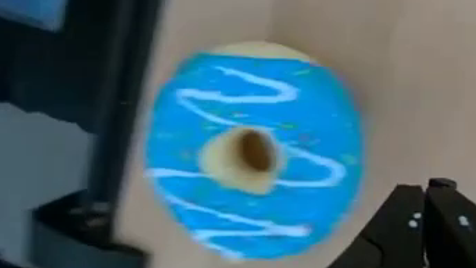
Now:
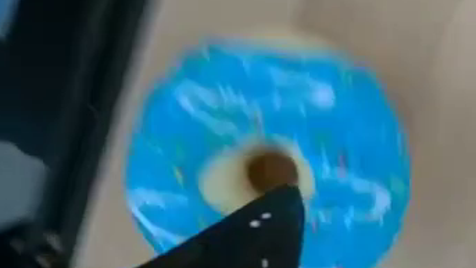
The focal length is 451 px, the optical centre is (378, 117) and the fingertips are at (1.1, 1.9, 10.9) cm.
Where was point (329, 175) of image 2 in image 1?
[296, 155]
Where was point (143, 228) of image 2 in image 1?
[163, 197]
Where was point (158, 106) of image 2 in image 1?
[166, 104]
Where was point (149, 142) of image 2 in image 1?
[161, 131]
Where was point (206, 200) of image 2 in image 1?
[207, 175]
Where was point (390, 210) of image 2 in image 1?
[347, 179]
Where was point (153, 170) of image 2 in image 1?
[166, 152]
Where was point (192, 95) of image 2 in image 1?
[189, 96]
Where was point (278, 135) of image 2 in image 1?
[256, 125]
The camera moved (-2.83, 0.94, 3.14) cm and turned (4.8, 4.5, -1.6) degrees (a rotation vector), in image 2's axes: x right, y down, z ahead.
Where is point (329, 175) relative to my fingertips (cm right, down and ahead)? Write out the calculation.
Same point in image 1: (296, 155)
Lens distortion: small
Corrected for the turn = (296, 155) rotated by (-4.8, -4.5, 1.6) degrees = (256, 192)
Disparity in x = 256 - 329 = -73 px
Pixels from centre = 256 - 378 = -122 px
Depth = (focal length * move right - pixels from centre * move ahead) / disparity = (451 * (-2.83) - (-122) * 3.14) / (-73) = (-1276.33 - (-383.08)) / (-73) = -893.25 / (-73) = 12.2 cm
Right of the camera = (x - centre x) * depth / focal length = (329 - 378) * 12.2 / 451 = -1.3 cm
Down from the camera = (y - centre y) * depth / focal length = (175 - 117) * 12.2 / 451 = 1.6 cm
From the fingertips = (right, down, depth) - fingertips = (-1.3, 1.6, 12.2) - (1.1, 1.9, 10.9) = (-2.4, -0.3, 1.3) cm
Would the fingertips close on that exact spot? maybe
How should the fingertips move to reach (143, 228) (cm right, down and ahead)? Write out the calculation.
Same point in image 1: (163, 197)
Lens distortion: small
Corrected for the turn = (163, 197) rotated by (-4.8, -4.5, 1.6) degrees = (110, 234)
Disparity in x = 110 - 143 = -33 px
Pixels from centre = 110 - 378 = -268 px
Depth = (focal length * move right - pixels from centre * move ahead) / disparity = (451 * (-2.83) - (-268) * 3.14) / (-33) = (-1276.33 - (-841.52)) / (-33) = -434.81 / (-33) = 13.2 cm
Right of the camera = (x - centre x) * depth / focal length = (143 - 378) * 13.2 / 451 = -6.9 cm
Down from the camera = (y - centre y) * depth / focal length = (228 - 117) * 13.2 / 451 = 3.2 cm
From the fingertips = (right, down, depth) - fingertips = (-6.9, 3.2, 13.2) - (1.1, 1.9, 10.9) = (-8.0, 1.3, 2.3) cm
Would the fingertips close on that exact spot? no
